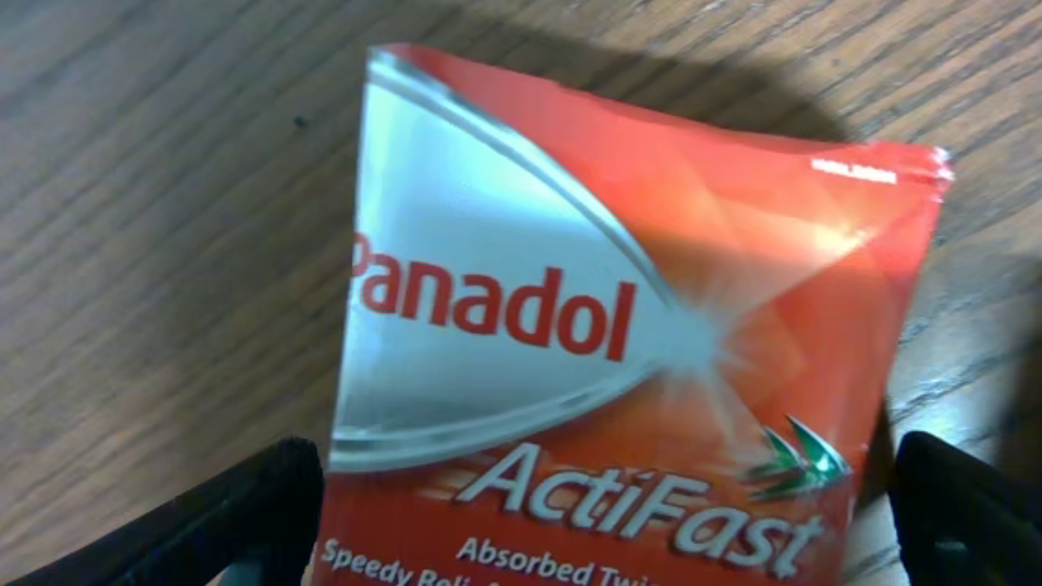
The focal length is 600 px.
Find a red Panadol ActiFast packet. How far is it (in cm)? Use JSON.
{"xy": [635, 269], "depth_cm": 7.2}
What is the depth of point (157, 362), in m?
0.120
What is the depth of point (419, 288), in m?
0.073
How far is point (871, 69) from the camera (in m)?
0.099
